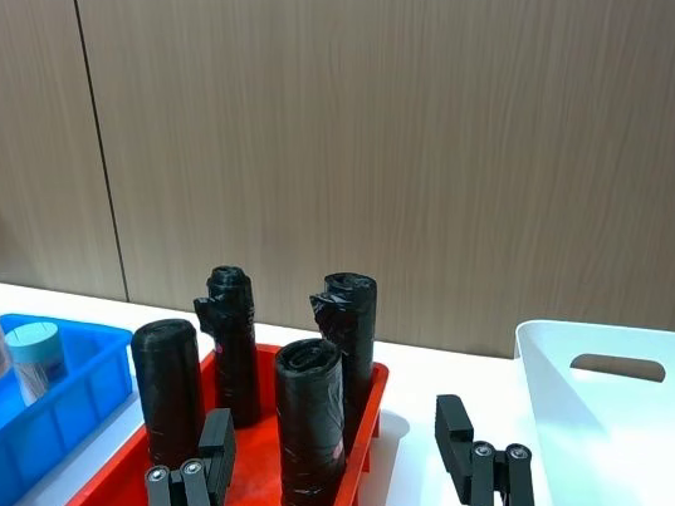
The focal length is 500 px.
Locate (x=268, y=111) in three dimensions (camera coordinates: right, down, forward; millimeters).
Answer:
(-82, -169, 590)

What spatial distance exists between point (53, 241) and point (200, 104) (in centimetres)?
35.1

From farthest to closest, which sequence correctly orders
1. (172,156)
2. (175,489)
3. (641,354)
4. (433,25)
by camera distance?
(172,156) → (433,25) → (641,354) → (175,489)

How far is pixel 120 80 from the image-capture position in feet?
2.08

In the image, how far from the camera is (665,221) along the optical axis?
507 millimetres

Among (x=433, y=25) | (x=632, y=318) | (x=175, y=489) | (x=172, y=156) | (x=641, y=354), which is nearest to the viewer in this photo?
(x=175, y=489)

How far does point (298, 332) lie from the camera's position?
0.68m

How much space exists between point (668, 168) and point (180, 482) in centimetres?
53.4

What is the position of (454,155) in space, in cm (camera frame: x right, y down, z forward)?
(12.7, -10.7, 54.5)

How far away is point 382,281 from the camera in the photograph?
0.62 m

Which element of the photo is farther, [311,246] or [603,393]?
[311,246]

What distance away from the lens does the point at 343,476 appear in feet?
1.11

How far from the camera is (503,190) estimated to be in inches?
21.36

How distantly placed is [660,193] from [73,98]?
28.10 inches

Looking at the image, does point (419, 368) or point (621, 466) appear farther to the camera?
point (419, 368)

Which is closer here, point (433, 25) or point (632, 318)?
point (433, 25)

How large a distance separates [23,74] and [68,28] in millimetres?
105

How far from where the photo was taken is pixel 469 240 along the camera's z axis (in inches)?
22.53

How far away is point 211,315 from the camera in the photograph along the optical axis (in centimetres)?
44.0

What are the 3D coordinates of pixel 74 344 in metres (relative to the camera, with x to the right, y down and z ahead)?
(-0.295, 0.103, 0.543)

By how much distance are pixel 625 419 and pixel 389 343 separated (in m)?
0.28

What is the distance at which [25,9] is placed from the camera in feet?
2.08

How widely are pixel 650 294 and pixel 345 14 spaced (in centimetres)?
44.3
